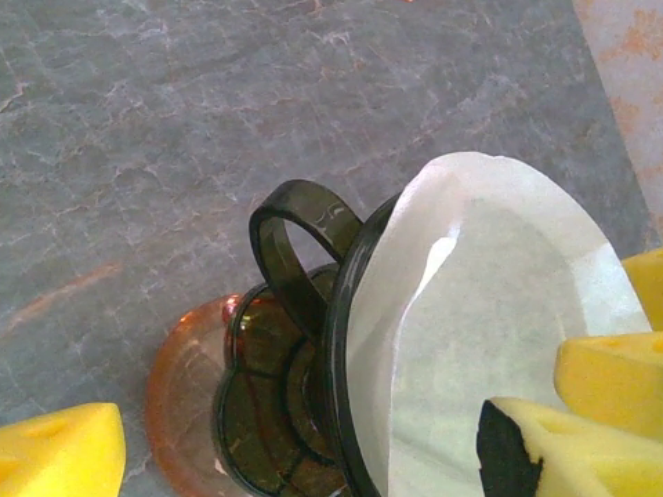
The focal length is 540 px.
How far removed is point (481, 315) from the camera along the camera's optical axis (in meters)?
0.166

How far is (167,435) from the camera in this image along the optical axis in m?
0.242

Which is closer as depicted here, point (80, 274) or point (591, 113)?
point (80, 274)

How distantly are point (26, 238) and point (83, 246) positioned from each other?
24mm

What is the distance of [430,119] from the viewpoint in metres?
0.411

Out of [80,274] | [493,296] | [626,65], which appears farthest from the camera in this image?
[626,65]

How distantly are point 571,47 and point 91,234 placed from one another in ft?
1.715

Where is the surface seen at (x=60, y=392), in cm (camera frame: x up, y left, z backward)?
(-6.2, 11.6, -22.6)

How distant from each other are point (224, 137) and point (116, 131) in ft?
0.199

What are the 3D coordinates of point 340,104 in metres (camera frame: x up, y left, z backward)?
(0.097, -0.006, -0.362)

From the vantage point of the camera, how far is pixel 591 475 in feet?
0.228

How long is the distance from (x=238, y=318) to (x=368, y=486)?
0.287 ft

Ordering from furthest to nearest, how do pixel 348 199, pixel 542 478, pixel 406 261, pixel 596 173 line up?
1. pixel 596 173
2. pixel 348 199
3. pixel 406 261
4. pixel 542 478

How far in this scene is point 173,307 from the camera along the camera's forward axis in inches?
10.39

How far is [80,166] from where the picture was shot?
0.832 feet

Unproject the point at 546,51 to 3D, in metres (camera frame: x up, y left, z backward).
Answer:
(0.193, -0.209, -0.537)

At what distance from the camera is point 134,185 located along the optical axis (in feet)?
0.876

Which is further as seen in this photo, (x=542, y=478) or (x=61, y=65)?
(x=61, y=65)

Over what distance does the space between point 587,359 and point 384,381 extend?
60mm

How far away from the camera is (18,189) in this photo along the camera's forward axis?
235 mm

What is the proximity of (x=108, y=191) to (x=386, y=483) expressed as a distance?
8.02 inches

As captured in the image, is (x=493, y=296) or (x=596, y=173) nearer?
(x=493, y=296)

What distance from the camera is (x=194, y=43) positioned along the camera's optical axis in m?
0.307
